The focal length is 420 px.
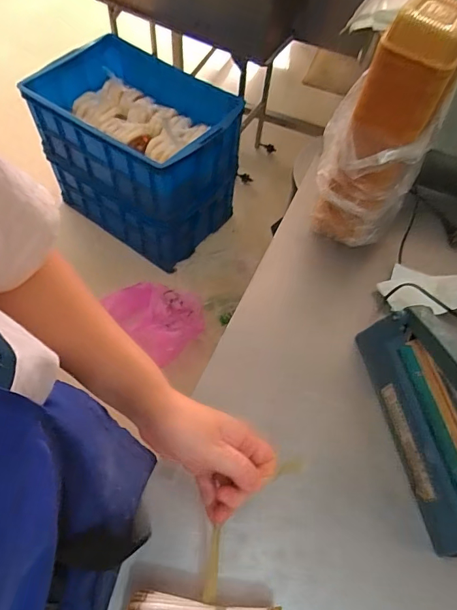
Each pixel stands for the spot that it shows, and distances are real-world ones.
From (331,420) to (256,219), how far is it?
1.31 m

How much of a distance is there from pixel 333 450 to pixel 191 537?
21.7 cm

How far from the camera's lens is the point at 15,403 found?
0.644 feet

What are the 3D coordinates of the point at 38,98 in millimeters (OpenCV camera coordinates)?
(-588, -635, 1341)

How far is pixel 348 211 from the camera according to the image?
0.68 metres

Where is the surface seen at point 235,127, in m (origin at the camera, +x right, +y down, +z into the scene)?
(0.022, -0.573, 1.403)

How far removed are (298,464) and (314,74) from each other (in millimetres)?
2286

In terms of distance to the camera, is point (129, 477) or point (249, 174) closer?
point (129, 477)

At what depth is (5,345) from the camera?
0.21 metres

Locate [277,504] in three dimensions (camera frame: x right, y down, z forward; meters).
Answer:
(0.062, 0.252, 0.524)

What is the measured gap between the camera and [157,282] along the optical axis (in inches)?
63.16

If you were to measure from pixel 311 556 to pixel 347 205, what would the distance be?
494 millimetres

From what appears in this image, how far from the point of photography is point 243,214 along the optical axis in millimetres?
1786

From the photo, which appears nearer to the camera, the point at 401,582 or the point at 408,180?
the point at 401,582

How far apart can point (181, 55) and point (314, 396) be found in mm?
1642

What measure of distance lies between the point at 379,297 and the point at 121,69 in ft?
4.58

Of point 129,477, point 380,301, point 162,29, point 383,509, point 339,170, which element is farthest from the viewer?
point 162,29

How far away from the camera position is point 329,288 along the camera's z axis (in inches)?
28.40

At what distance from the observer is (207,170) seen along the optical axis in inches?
54.91

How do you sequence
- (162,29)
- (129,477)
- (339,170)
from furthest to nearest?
(162,29), (339,170), (129,477)

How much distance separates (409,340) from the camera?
21.68 inches

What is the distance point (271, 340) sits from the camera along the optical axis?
672mm
